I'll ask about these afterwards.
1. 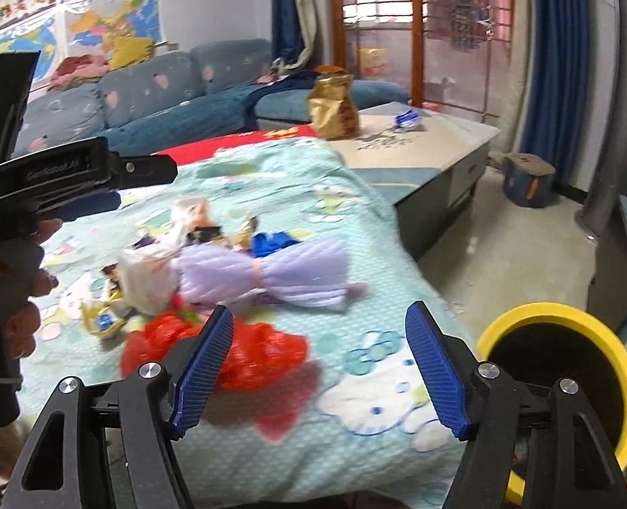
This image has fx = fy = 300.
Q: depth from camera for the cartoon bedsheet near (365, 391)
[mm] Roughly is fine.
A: 204
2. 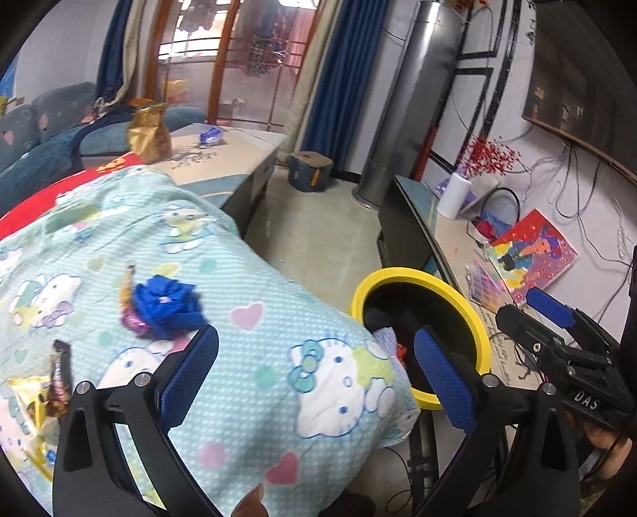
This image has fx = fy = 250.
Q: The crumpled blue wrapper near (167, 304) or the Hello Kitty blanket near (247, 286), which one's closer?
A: crumpled blue wrapper
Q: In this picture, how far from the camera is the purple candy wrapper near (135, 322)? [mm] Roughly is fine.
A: 157
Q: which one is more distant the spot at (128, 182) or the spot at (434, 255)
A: spot at (434, 255)
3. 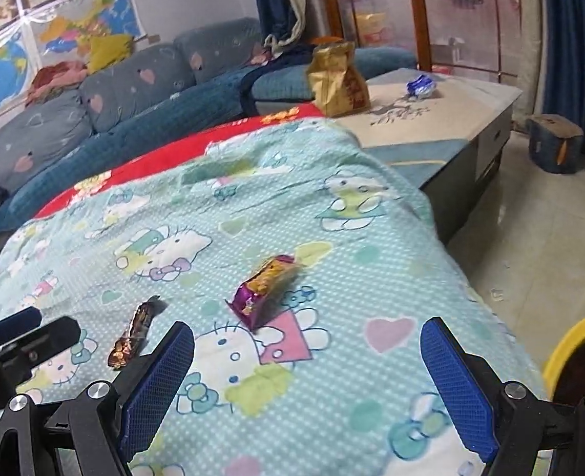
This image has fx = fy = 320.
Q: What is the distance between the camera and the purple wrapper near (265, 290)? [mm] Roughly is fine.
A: 240
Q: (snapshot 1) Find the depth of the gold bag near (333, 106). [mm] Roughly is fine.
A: 1005
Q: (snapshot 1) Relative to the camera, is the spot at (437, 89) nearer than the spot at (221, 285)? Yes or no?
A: no
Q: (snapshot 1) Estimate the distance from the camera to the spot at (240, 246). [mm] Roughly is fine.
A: 310
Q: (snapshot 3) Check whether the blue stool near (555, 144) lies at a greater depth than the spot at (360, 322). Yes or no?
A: yes
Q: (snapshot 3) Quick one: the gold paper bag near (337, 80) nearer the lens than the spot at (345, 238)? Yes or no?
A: no
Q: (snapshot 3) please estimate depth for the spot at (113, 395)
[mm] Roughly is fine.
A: 68
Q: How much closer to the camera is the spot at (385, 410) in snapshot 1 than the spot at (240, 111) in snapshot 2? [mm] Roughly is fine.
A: 1768
